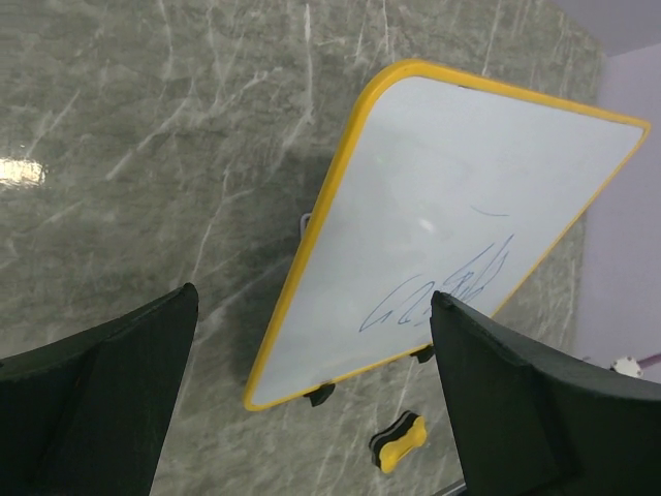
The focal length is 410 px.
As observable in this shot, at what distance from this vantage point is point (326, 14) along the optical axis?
1.201 ft

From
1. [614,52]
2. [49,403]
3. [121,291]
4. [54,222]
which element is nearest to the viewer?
[49,403]

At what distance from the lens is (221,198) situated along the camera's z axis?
0.320 meters

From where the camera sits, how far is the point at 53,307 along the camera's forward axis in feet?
0.848

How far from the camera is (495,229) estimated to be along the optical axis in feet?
1.083

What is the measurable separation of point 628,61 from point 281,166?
77.1 cm

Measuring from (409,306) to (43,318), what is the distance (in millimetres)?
266

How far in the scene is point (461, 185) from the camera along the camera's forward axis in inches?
9.97

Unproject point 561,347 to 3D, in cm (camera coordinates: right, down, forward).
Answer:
(42.1, 17.6, 72.6)

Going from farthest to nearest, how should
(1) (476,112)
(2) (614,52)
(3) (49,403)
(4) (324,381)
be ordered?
(2) (614,52)
(4) (324,381)
(1) (476,112)
(3) (49,403)

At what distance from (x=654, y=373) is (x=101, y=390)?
0.899m

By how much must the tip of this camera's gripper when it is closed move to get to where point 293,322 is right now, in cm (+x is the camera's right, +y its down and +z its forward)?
(-1.7, 2.9, 11.2)

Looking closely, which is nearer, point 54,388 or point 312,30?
point 54,388

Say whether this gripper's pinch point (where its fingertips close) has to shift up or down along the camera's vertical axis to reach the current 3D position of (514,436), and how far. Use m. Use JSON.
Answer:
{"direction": "down", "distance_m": 0.021}

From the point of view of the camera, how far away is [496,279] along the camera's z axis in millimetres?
422

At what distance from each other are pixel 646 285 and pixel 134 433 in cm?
87.2

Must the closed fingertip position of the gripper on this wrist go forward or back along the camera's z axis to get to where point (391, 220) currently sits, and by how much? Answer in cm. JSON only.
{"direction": "forward", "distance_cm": 9.0}

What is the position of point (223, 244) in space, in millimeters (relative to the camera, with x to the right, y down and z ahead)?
(-85, -5, 325)

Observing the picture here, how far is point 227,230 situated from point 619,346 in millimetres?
776

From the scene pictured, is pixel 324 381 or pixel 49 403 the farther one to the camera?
pixel 324 381

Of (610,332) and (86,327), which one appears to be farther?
(610,332)

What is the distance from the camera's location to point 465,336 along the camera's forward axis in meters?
0.113

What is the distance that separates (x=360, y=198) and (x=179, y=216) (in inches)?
6.24

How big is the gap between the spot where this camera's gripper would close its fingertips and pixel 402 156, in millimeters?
95

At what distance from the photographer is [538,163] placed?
0.290m

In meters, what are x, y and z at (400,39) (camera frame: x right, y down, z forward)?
(0.075, -0.222, 0.423)

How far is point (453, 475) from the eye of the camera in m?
0.550
